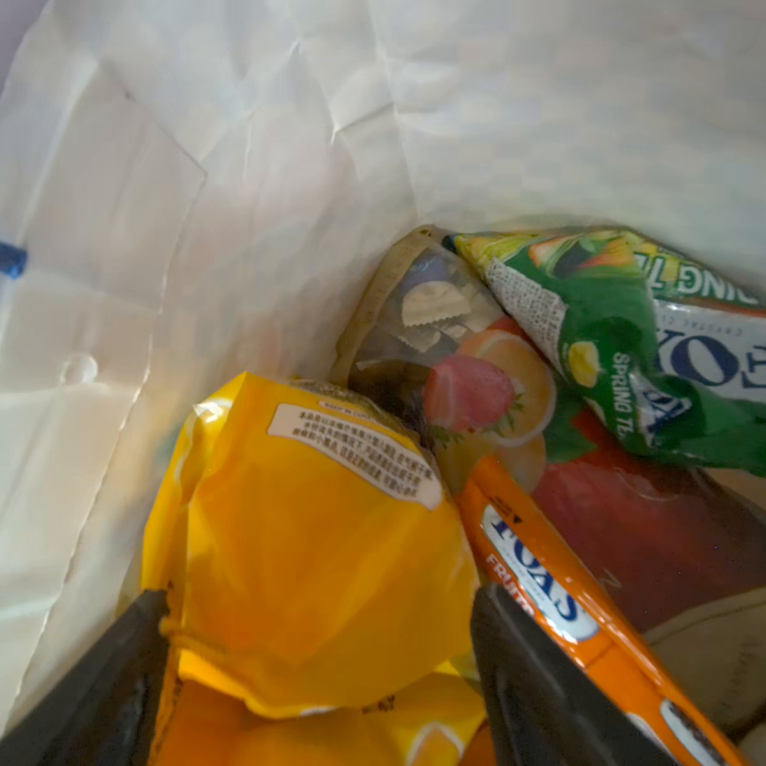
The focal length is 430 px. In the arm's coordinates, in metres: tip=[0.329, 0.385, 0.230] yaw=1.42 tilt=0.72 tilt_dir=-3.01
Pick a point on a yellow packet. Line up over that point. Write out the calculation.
Yellow packet: at (308, 556)
Where the gripper would land: (332, 600)
Gap right in the image ≈ -0.006 m
Gap up in the image ≈ 0.008 m
Image right, in the arm's axes = (cos(yaw), sin(yaw)) = (cos(1.42), sin(1.42)) = (0.150, 0.989)
Image up, in the arm's axes = (-sin(yaw), cos(yaw)) = (-0.989, 0.150)
Move = gap right × image right + gap up × image up = -0.006 × (0.150, 0.989) + 0.008 × (-0.989, 0.150) = (-0.009, -0.005) m
Target = tip + move = (0.329, 0.385) + (-0.009, -0.005) = (0.320, 0.380) m
Distance to move = √((-0.009)² + (-0.005)²) = 0.010 m
Lined up before the move (within 0.02 m)? 0.010 < 0.02, so yes
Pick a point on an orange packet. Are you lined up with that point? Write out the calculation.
Orange packet: at (525, 556)
Where the gripper would land: (332, 600)
Gap right in the image ≈ 0.053 m
Gap up in the image ≈ 0.003 m
Image right, in the arm's axes = (cos(yaw), sin(yaw)) = (cos(1.42), sin(1.42)) = (0.150, 0.989)
Image up, in the arm's axes = (-sin(yaw), cos(yaw)) = (-0.989, 0.150)
Move = gap right × image right + gap up × image up = 0.053 × (0.150, 0.989) + 0.003 × (-0.989, 0.150) = (0.005, 0.053) m
Target = tip + move = (0.329, 0.385) + (0.005, 0.053) = (0.334, 0.438) m
Distance to move = √(0.005² + 0.053²) = 0.053 m
Lined up (within 0.02 m)? 0.053 ≥ 0.02, so no
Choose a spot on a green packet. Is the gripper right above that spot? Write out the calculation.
Green packet: at (691, 371)
Where the gripper would land: (332, 600)
Gap right in the image ≈ 0.115 m
Gap up in the image ≈ 0.061 m
Image right, in the arm's axes = (cos(yaw), sin(yaw)) = (cos(1.42), sin(1.42)) = (0.150, 0.989)
Image up, in the arm's axes = (-sin(yaw), cos(yaw)) = (-0.989, 0.150)
Move = gap right × image right + gap up × image up = 0.115 × (0.150, 0.989) + 0.061 × (-0.989, 0.150) = (-0.043, 0.123) m
Target = tip + move = (0.329, 0.385) + (-0.043, 0.123) = (0.286, 0.508) m
Distance to move = √((-0.043)² + 0.123²) = 0.130 m
Lined up (within 0.02 m)? 0.130 ≥ 0.02, so no
